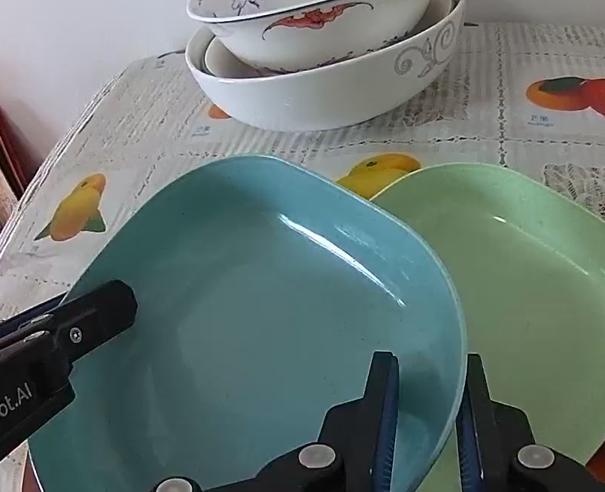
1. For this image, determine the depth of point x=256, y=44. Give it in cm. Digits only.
25.4
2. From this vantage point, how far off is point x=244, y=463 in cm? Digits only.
14.1
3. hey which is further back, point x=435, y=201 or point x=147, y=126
point x=147, y=126
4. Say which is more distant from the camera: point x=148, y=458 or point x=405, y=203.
point x=405, y=203
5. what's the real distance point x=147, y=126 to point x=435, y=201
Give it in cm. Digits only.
28.0
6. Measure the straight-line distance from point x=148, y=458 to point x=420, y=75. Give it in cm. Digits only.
23.8
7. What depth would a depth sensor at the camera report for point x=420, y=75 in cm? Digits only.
25.2
